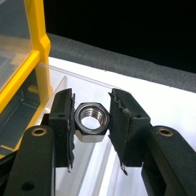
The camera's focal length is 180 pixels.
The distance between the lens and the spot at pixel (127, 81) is 353mm.
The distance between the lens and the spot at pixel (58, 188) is 212mm.
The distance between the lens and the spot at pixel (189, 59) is 1166mm.
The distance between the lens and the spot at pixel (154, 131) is 73mm.
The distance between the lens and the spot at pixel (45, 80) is 217mm.
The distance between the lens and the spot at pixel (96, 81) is 198mm.
